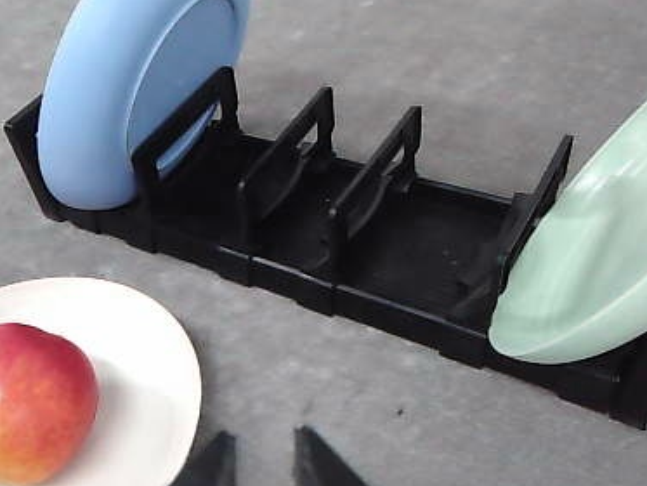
distance camera to the plate at <129, 358> ... 17 inches
closest between the pomegranate at <9, 403> and the spot at pixel <536, 164> ... the pomegranate at <9, 403>
the plate at <129, 358> ↔ the pomegranate at <9, 403> distance ... 4 inches
the spot at pixel <325, 110> depth (from camera) ... 20 inches
the spot at pixel <285, 398> vs the spot at pixel <200, 72> farther ... the spot at pixel <200, 72>
dist the spot at pixel <285, 398> to the spot at pixel <104, 297> ... 5 inches
